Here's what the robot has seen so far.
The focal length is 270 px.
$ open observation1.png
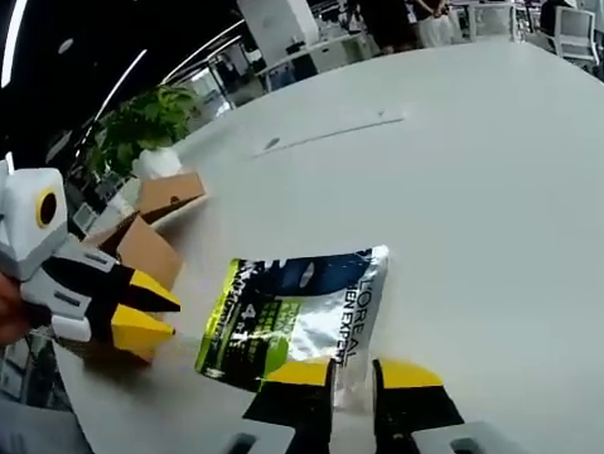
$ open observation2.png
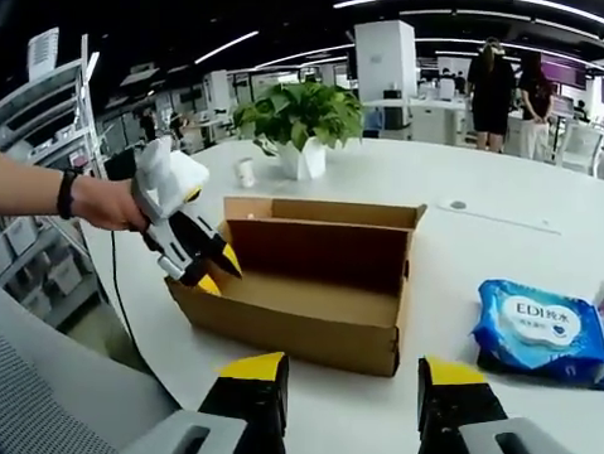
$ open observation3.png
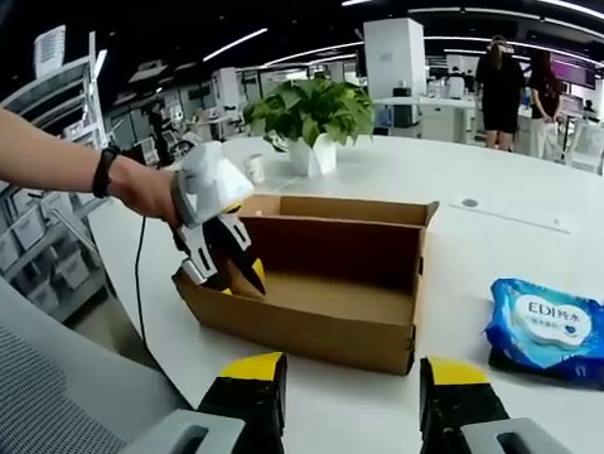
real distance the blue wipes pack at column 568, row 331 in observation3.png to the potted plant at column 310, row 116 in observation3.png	27 inches
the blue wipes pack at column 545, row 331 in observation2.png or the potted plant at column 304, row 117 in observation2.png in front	the blue wipes pack
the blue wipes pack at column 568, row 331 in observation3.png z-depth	6 inches
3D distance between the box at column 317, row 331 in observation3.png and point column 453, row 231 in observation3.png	13 inches
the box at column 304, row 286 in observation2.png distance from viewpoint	15 inches
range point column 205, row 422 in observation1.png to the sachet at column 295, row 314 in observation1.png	5 inches
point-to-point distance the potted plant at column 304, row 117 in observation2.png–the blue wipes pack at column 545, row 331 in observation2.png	27 inches
